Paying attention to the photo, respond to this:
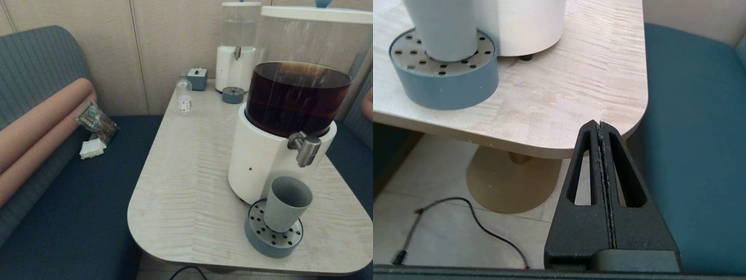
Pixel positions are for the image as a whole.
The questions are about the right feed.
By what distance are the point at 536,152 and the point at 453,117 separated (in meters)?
0.110

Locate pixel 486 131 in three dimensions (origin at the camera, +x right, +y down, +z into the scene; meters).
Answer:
(-0.085, -0.010, 0.300)

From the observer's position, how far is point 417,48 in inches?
12.17

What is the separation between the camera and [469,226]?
3.087 ft

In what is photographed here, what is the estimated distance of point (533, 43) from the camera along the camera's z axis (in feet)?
1.248

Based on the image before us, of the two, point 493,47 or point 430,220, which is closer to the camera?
point 493,47

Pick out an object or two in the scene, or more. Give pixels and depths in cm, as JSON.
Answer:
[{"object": "cup", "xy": [441, 27], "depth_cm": 27.1}]

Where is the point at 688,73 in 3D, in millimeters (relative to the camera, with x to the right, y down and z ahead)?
(538, -276, 1008)

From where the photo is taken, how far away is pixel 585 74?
398 millimetres

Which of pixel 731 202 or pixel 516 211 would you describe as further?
pixel 516 211

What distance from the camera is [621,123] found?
334 mm

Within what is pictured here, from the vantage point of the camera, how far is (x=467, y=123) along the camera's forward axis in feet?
1.001

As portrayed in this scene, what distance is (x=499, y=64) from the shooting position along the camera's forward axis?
0.388 meters

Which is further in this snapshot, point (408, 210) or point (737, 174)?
point (408, 210)

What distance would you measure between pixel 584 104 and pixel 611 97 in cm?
4.7

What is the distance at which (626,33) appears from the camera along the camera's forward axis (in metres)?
0.513

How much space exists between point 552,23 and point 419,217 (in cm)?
88.8

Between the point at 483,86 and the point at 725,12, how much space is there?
4.604ft
